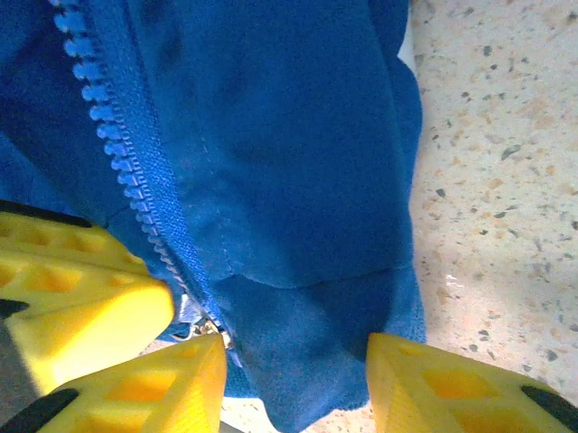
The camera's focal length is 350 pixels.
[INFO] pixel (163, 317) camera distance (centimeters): 10
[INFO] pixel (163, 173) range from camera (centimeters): 9
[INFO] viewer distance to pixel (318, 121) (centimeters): 9
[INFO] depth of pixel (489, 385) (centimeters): 6
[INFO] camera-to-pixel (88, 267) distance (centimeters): 10
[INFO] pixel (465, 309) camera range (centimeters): 11
